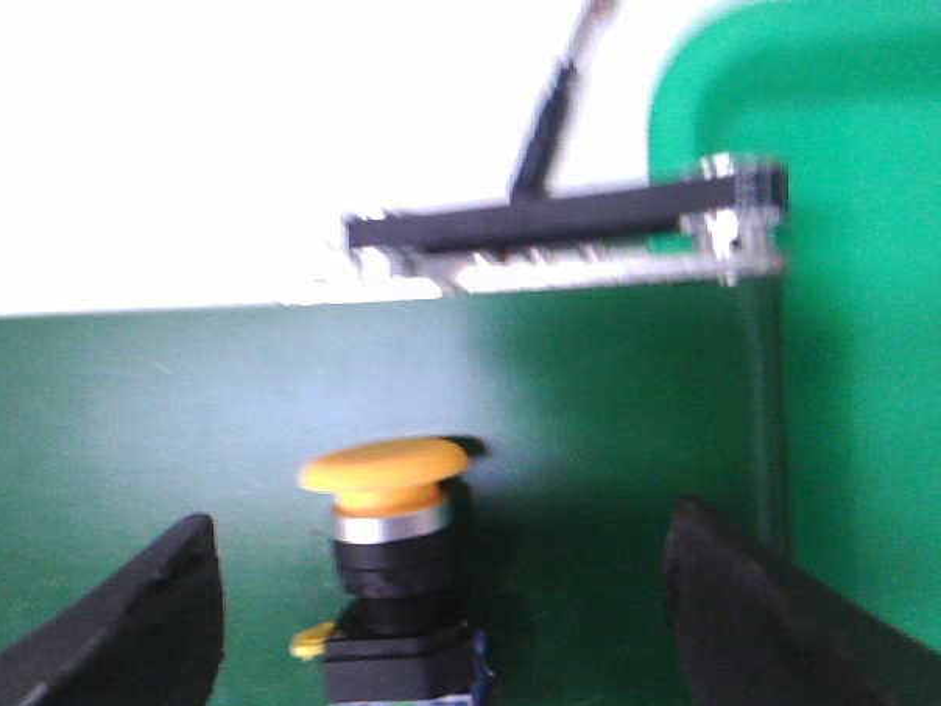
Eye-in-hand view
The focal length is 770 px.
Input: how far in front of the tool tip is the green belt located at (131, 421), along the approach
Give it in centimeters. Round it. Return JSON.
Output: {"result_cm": 8}
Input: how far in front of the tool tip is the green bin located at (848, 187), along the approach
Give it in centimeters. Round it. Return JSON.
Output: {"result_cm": 14}
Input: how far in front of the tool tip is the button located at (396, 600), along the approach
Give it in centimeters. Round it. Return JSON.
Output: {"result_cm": 4}
